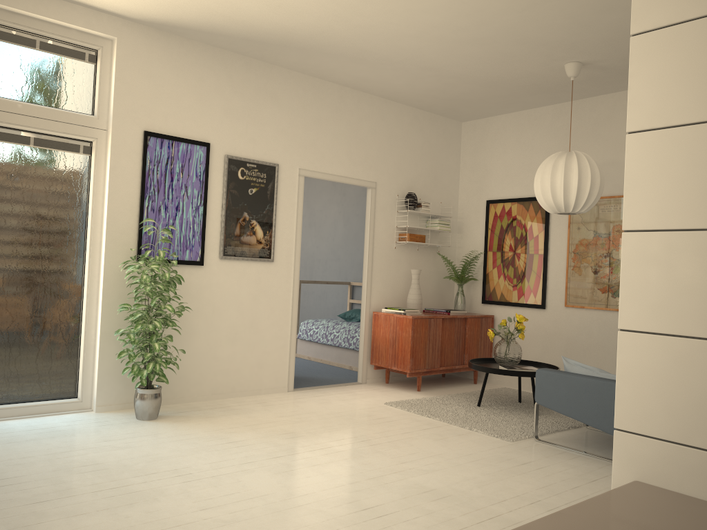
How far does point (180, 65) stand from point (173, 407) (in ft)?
8.78

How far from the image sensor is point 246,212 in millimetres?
5214

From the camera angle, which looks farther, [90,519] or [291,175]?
[291,175]

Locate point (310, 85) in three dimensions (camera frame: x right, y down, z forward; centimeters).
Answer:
(-40, -162, 564)

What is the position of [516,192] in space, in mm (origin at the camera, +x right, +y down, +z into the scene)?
(1719, -712, 6444)

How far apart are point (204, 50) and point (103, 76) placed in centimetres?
85

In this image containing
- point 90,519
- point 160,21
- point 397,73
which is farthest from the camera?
point 397,73

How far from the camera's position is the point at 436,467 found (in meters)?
3.57

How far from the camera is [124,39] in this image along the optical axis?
4.53 m

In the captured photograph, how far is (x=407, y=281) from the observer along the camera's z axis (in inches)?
257

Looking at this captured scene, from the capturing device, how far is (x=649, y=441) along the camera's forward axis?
57 centimetres

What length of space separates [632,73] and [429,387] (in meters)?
5.72

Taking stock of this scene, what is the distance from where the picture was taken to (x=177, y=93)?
4.81m

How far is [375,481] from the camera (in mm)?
3279

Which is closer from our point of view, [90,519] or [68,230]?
[90,519]

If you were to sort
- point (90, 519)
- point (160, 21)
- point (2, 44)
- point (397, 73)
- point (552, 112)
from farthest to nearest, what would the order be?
1. point (552, 112)
2. point (397, 73)
3. point (160, 21)
4. point (2, 44)
5. point (90, 519)

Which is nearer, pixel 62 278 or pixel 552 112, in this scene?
pixel 62 278

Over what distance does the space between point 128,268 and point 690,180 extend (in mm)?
4085

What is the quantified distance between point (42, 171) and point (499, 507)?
144 inches

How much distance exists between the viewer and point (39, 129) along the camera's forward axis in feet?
13.9

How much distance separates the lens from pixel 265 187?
17.5 ft

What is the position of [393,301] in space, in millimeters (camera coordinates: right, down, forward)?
(422, 433, 6394)

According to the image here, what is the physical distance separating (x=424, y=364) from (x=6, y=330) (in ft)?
11.6
